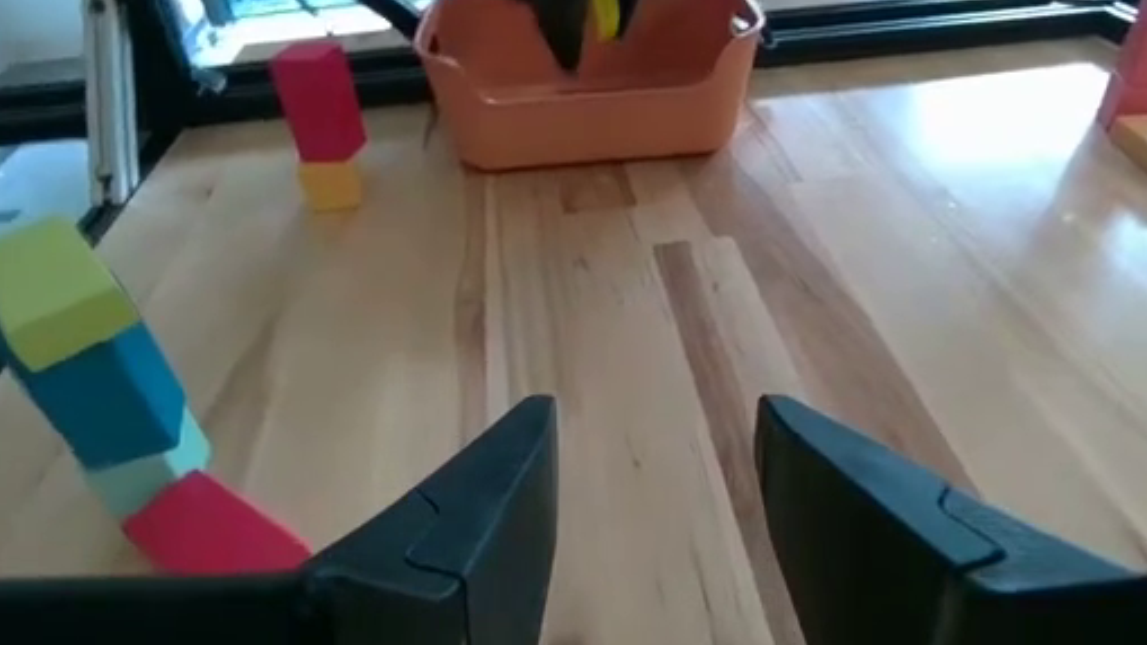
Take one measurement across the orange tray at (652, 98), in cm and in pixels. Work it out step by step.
True size ≈ 18.9 cm
Edge pixels: (431, 81), (753, 57)
Size in pixels = √((753 - 431)² + (81 - 57)²) = 323 px
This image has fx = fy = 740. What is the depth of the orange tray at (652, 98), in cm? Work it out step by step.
Depth = focal length · true size / size in pixels = 740 · 18.9 / 323 = 43.3 cm
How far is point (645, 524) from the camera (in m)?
0.26
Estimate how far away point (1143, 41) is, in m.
0.44
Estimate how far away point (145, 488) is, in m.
0.26
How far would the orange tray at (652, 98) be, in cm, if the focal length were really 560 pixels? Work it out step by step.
Depth = focal length · true size / size in pixels = 560 · 18.9 / 323 = 32.8 cm
